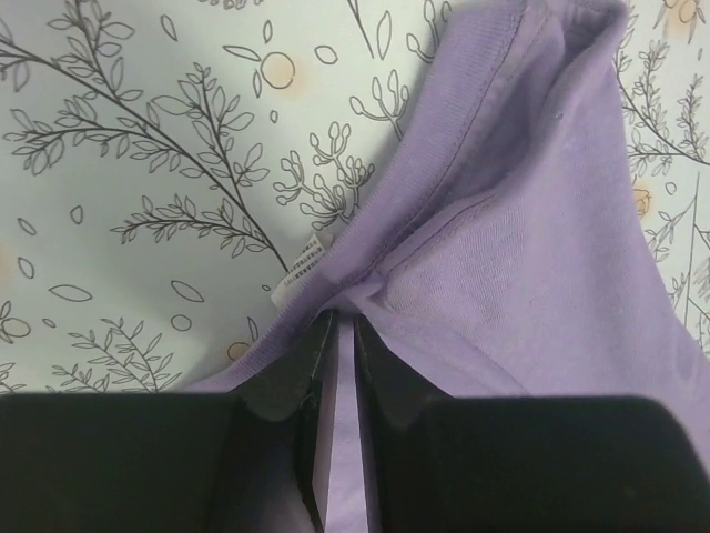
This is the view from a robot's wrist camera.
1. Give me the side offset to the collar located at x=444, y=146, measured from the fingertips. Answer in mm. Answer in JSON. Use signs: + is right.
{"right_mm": 32}
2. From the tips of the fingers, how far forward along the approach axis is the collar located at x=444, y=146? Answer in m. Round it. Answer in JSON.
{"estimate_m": 0.04}
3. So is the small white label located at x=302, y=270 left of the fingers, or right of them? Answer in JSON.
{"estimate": "left"}
